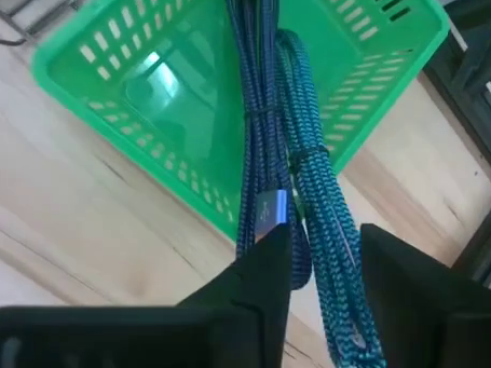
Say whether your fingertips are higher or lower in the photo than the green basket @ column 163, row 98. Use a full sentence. In the photo, the fingertips appear lower than the green basket @ column 163, row 98.
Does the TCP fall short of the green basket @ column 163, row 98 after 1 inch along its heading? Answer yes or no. yes
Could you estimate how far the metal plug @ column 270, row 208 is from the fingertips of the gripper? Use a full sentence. The Euclidean distance from the gripper fingertips to the metal plug @ column 270, row 208 is 2.7 centimeters.
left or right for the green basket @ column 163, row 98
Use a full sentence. To line up with the green basket @ column 163, row 98, the gripper must shift left.
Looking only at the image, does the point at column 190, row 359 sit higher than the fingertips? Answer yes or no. No.
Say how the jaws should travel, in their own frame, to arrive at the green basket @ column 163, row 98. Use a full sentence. In the end effector's own frame, reaching the green basket @ column 163, row 98 takes a move of 7.7 centimeters left, 3.0 centimeters up and 8.6 centimeters forward.
